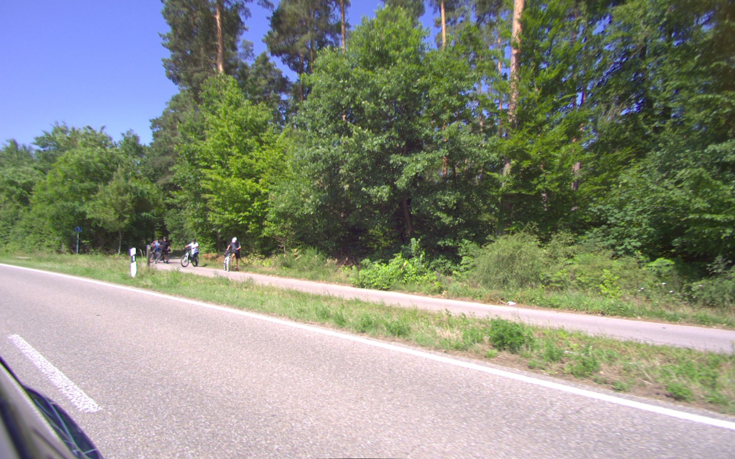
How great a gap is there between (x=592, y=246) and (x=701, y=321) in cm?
487

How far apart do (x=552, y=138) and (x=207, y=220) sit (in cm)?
2215

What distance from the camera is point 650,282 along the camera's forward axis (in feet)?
33.2

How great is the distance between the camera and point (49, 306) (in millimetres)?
8125

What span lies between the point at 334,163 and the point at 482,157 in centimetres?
512

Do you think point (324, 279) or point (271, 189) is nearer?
point (324, 279)

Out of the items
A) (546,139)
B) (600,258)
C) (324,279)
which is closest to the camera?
(600,258)

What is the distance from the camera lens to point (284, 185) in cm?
1929

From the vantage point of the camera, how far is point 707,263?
11430 millimetres

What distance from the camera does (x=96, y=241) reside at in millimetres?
32963

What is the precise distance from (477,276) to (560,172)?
158 inches

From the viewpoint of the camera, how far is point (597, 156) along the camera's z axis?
13.6 m

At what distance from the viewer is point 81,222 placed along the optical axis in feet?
106

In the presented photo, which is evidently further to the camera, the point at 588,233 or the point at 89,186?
the point at 89,186

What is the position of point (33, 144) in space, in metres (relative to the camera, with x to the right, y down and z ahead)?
(-46.61, -11.54, 54.31)

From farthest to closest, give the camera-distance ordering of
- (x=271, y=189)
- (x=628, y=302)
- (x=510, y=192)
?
(x=271, y=189)
(x=510, y=192)
(x=628, y=302)

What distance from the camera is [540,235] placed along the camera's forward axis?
13466mm

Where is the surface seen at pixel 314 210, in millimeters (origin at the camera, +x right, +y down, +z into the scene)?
(-2173, -780, 17633)

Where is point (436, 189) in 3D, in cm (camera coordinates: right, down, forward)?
(299, -150, 1528)

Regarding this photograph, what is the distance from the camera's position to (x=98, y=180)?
127ft

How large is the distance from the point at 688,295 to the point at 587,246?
3356 mm

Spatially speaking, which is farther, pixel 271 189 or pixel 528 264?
pixel 271 189

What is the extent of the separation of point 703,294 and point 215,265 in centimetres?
2339
